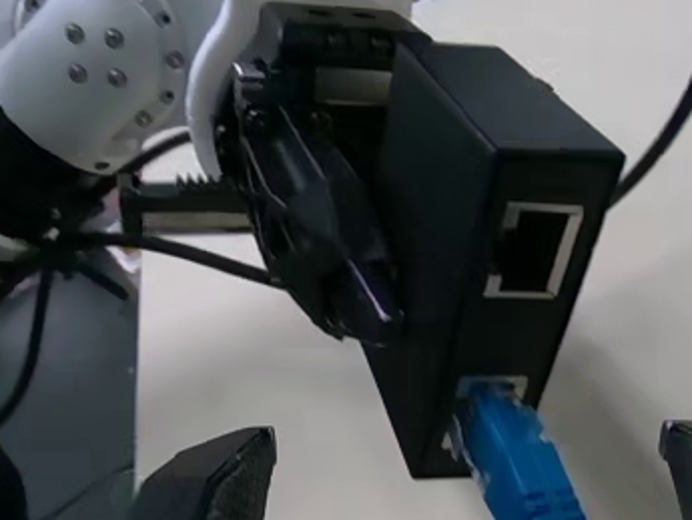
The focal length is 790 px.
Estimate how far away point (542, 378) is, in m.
0.135
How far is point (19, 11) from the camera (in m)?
0.238
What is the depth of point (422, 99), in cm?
13.1
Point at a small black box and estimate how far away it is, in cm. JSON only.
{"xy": [494, 177], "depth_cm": 11.2}
